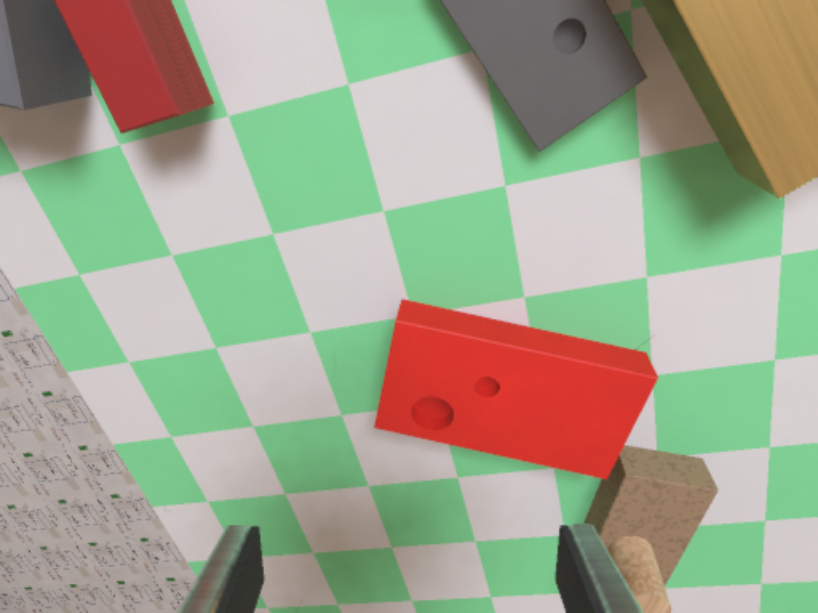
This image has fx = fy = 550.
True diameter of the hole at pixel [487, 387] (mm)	10
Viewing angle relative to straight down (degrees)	29
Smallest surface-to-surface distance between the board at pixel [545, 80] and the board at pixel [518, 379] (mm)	71
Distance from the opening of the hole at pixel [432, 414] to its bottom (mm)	8
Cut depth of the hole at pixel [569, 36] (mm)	4
